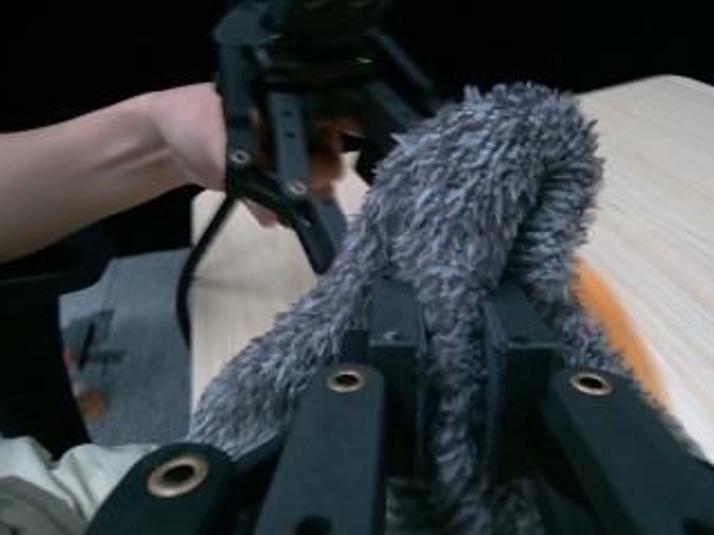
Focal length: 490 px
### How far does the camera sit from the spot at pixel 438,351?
I'd estimate 8.2 cm.

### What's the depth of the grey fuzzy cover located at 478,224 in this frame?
Looks like 8.3 cm.

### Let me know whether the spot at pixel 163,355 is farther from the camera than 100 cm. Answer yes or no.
yes

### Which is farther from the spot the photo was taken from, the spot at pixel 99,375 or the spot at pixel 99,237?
Farther: the spot at pixel 99,375

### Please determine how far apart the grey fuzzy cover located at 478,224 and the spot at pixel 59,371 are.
Straight line: 45.5 cm.

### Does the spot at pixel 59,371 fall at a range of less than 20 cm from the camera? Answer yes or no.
no

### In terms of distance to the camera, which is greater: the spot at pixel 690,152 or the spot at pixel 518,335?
the spot at pixel 690,152

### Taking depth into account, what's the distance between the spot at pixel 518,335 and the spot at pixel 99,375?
Roughly 144.2 cm in a straight line.

